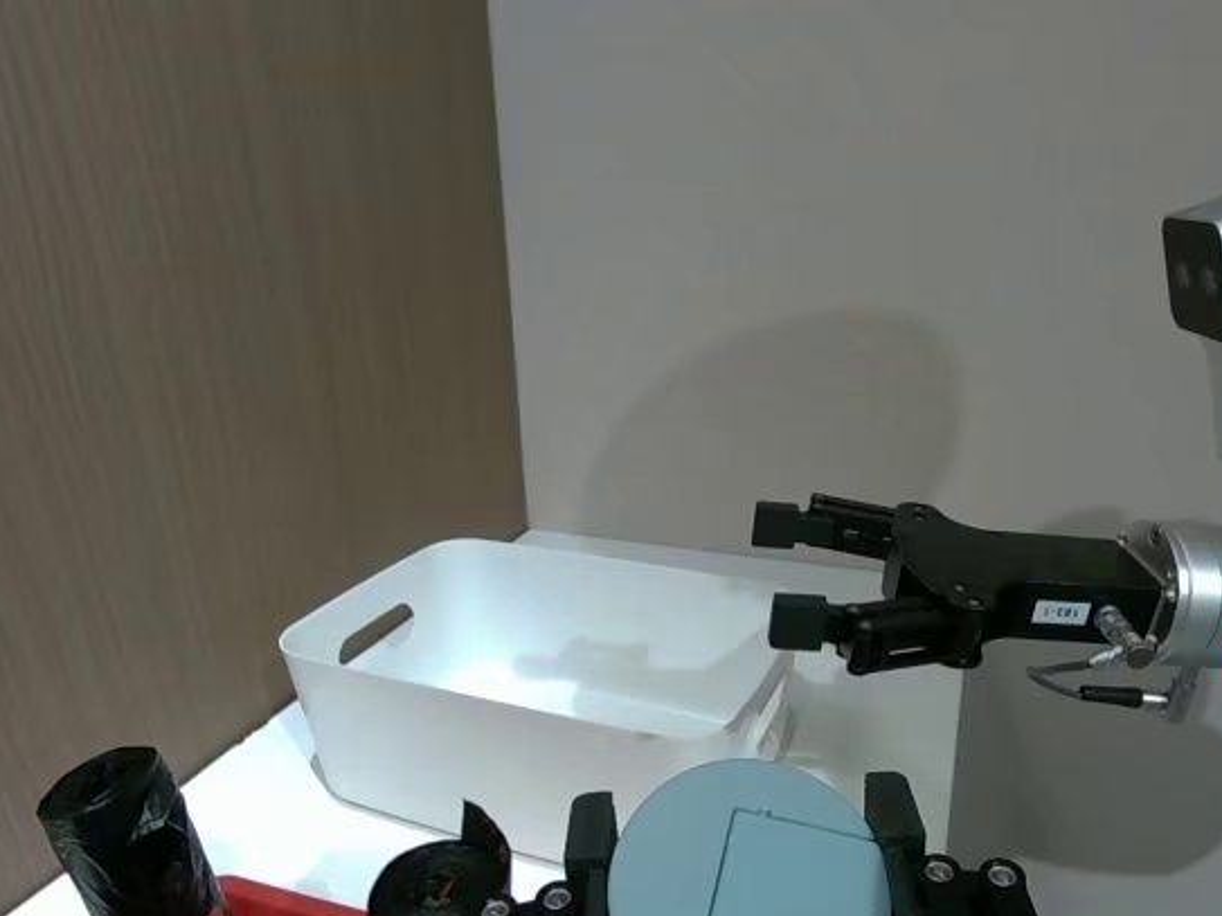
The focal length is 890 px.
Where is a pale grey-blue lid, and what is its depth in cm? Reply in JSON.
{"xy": [748, 890], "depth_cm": 15.6}
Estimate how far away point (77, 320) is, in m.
0.49
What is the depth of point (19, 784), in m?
0.48
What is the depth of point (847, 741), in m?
0.64
